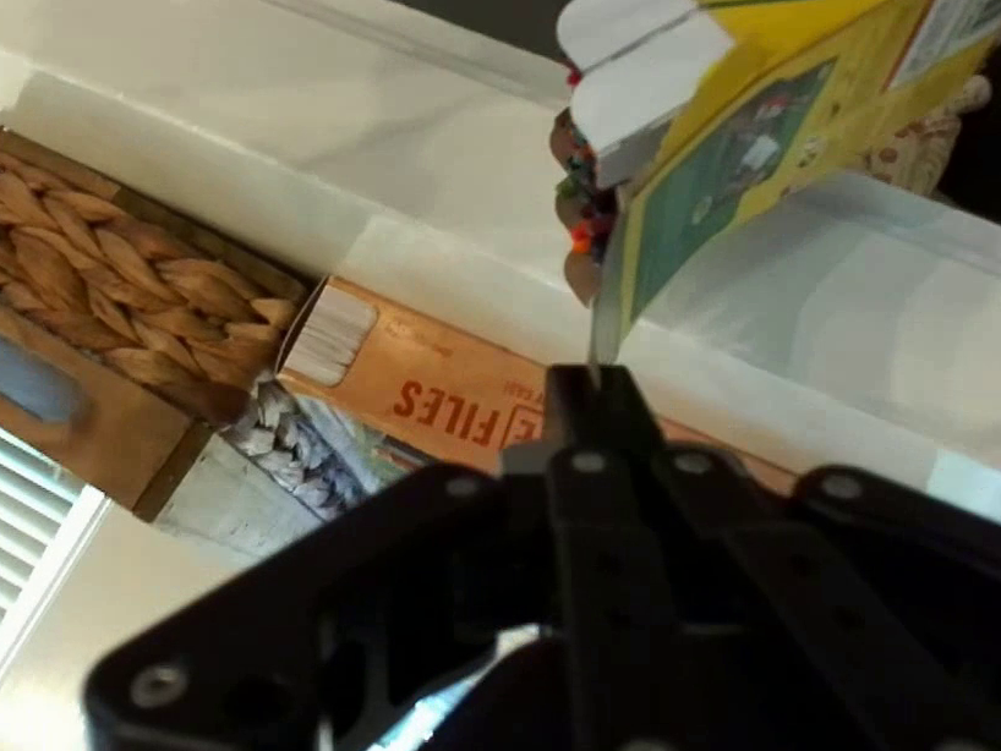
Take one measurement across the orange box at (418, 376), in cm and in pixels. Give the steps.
True span ≈ 5.2 cm
Edges: (393, 436), (442, 322)
Apparent span = √((442 - 393)² + (436 - 322)²) = 124 px
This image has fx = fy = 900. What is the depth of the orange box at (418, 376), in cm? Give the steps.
Distance = focal length × true span / apparent span = 900 × 5.2 / 124 = 37.7 cm
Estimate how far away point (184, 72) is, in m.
0.334
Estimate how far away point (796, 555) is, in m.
0.098
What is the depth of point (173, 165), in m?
0.369
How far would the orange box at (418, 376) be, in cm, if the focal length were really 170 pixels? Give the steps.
Distance = focal length × true span / apparent span = 170 × 5.2 / 124 = 7.1 cm
